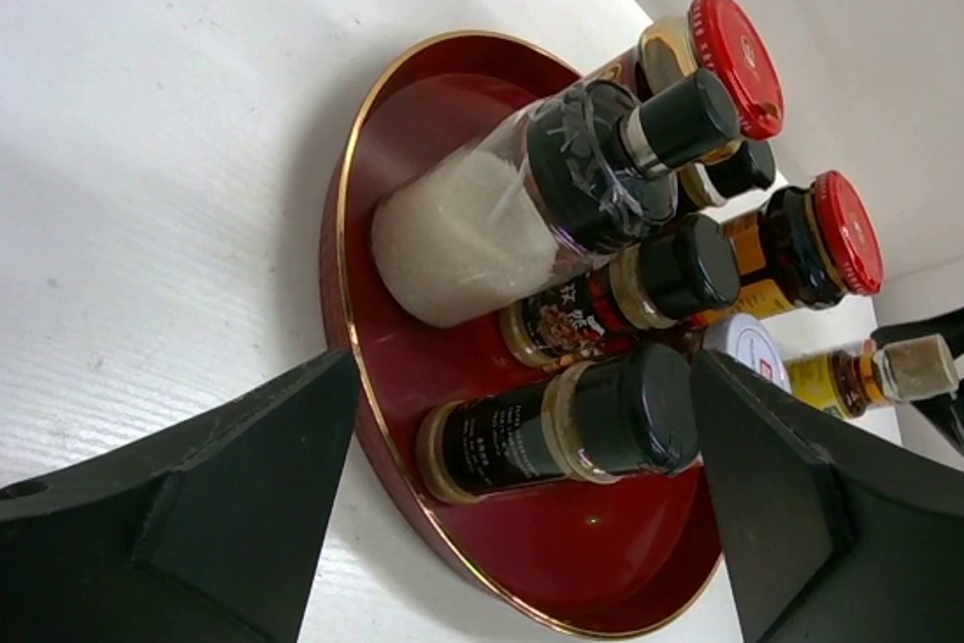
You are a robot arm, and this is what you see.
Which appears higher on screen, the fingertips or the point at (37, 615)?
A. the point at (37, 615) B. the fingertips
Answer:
B.
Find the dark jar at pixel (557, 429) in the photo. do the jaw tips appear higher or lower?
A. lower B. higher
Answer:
B.
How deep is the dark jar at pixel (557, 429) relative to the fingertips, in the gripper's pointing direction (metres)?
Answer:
0.022 m.
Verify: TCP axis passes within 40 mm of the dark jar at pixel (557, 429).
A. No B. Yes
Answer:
A.
